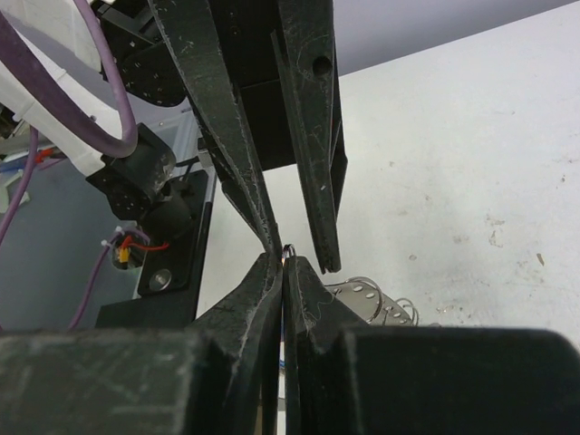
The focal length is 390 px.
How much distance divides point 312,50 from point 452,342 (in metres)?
0.140

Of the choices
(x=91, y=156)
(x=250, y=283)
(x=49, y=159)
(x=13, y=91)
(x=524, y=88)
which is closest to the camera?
(x=250, y=283)

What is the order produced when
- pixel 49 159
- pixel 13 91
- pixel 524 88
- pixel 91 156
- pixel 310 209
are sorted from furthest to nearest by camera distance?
pixel 49 159
pixel 524 88
pixel 91 156
pixel 13 91
pixel 310 209

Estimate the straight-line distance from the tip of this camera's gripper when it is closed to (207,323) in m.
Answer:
0.069

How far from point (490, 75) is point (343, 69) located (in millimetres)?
242

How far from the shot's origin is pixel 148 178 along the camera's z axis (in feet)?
1.418

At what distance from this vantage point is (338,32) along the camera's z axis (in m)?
0.629

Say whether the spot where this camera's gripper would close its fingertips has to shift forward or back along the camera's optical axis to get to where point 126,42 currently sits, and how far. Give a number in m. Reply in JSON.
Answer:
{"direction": "forward", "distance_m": 0.109}

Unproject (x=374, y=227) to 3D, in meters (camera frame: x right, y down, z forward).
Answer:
(0.093, 0.010, 0.429)

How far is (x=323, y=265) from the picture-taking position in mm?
155

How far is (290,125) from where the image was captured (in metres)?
0.156

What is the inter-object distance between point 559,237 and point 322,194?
30.7 cm

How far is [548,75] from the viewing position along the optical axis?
48.5 cm

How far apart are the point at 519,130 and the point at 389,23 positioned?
290 mm

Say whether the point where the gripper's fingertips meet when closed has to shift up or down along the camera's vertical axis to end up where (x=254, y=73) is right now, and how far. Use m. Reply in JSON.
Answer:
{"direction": "up", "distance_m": 0.078}

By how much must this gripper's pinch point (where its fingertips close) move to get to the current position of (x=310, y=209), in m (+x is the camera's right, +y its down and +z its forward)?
(0.011, -0.021, 0.005)

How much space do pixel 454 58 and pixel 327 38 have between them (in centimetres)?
50.5

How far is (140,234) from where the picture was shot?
20.74 inches

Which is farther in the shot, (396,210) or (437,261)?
(396,210)

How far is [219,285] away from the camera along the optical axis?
45.4 cm

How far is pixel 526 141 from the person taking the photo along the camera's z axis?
17.04 inches

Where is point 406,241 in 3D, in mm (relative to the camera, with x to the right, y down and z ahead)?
(120, 25, 405)

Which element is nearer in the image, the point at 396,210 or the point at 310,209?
the point at 310,209

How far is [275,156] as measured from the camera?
0.567 feet

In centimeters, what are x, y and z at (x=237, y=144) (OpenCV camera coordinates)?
(-2.0, -2.9, 15.5)

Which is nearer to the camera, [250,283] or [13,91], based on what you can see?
[250,283]

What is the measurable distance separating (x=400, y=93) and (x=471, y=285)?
0.317 metres
